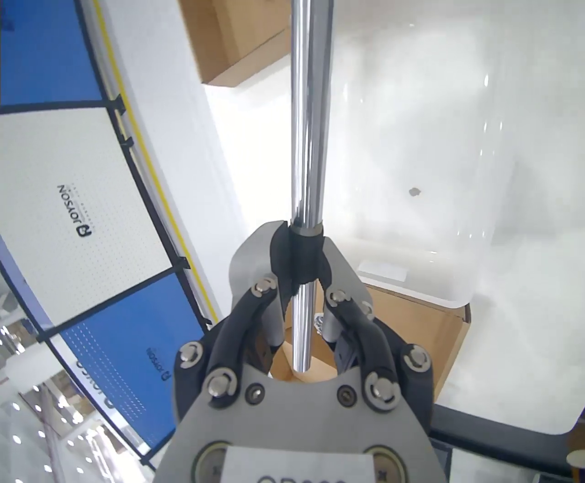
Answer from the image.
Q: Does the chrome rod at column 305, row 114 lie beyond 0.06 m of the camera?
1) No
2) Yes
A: 2
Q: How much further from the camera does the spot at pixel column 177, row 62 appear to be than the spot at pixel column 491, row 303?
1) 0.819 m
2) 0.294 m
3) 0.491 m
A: 1
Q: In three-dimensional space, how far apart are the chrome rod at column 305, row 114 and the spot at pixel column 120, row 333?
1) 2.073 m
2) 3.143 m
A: 1
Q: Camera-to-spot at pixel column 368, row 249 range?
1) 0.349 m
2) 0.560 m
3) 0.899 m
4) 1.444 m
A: 1
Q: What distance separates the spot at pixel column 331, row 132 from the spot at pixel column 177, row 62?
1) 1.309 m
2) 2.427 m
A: 1
